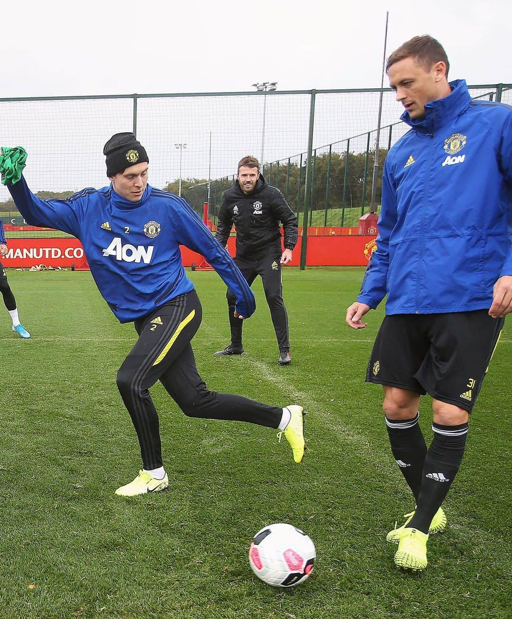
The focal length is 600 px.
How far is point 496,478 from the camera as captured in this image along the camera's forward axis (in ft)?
11.5

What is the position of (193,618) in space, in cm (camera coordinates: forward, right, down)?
(221, -23, 114)

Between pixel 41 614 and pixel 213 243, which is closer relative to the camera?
pixel 41 614

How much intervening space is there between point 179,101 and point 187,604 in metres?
16.7

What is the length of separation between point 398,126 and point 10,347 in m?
17.2

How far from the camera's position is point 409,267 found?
266cm

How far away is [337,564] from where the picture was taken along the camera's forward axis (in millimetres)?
2596

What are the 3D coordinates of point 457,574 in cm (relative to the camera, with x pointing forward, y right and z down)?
(252, 85, 112)

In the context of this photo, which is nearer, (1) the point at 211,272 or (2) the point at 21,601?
(2) the point at 21,601

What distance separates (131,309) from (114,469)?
1016mm

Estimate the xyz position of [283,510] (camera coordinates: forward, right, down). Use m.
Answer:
(3.11, 0.14, 1.05)

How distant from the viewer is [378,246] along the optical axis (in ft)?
9.89

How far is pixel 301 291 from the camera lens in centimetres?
1331

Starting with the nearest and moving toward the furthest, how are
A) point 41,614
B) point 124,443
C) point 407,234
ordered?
point 41,614, point 407,234, point 124,443

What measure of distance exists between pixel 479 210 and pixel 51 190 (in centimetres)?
1616

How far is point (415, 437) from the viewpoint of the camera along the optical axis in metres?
2.87

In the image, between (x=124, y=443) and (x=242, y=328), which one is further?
(x=242, y=328)

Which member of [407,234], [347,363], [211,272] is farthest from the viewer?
[211,272]

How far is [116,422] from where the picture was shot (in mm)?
4520

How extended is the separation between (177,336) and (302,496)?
1.12m

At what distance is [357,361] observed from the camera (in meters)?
6.60

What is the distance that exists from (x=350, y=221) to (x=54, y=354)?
56.7 ft

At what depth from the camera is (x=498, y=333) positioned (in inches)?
102
